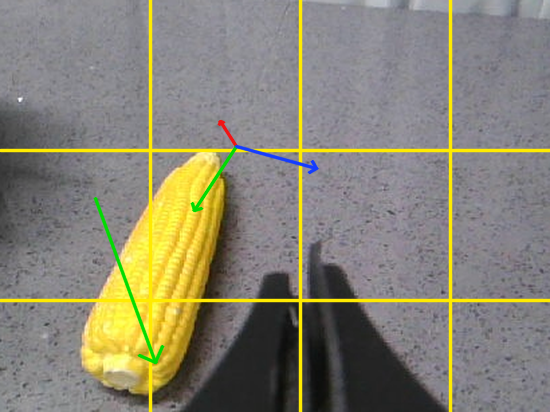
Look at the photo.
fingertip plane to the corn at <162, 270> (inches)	7.8
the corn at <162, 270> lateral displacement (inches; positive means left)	2.8
